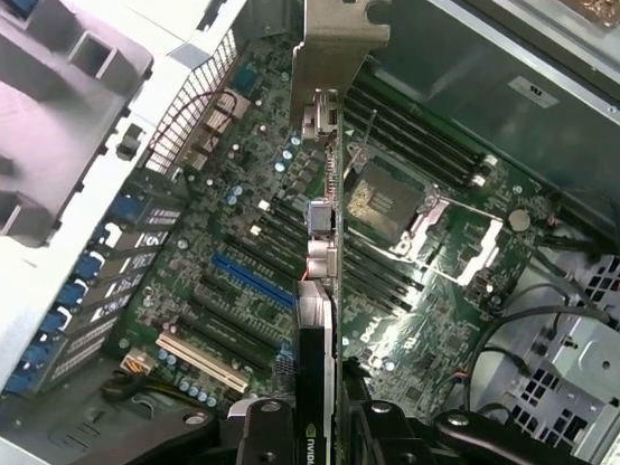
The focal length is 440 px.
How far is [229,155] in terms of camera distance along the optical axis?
0.368 meters

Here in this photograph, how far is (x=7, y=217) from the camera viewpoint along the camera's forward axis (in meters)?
0.364

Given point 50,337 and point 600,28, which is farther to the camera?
point 600,28

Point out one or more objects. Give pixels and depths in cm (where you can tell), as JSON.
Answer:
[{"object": "motherboard", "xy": [221, 335], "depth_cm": 37.9}, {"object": "gpu", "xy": [326, 290]}, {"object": "bracket", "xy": [337, 44]}]

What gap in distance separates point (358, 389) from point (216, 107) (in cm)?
27.8

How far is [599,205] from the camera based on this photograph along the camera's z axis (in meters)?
0.379

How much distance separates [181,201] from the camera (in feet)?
1.169

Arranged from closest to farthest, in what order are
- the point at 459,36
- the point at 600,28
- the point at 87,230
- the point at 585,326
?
1. the point at 87,230
2. the point at 459,36
3. the point at 585,326
4. the point at 600,28

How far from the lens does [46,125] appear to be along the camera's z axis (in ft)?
1.259

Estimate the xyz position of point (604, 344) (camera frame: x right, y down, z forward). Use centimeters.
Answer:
(21.2, 8.1, 31.8)

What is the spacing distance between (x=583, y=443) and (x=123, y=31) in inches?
19.82

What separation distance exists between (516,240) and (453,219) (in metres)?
0.061

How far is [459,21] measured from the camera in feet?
0.795

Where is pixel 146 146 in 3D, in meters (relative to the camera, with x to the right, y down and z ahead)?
(-0.087, -0.045, 0.230)

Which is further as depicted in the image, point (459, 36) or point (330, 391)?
point (459, 36)

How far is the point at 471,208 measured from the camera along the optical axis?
36.1 centimetres

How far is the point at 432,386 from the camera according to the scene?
1.291 feet

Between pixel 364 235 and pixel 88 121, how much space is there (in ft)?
0.869
